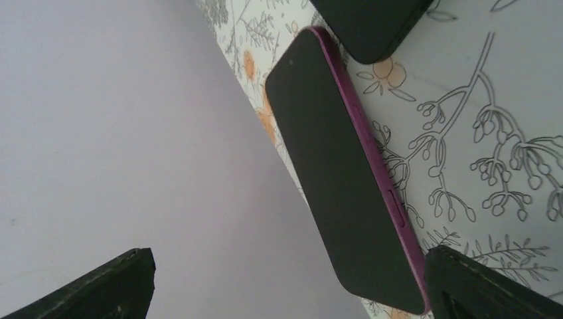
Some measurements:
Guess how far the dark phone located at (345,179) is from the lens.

About 15.0 centimetres

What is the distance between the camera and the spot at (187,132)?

About 28.5 centimetres

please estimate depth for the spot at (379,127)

About 13.0 centimetres

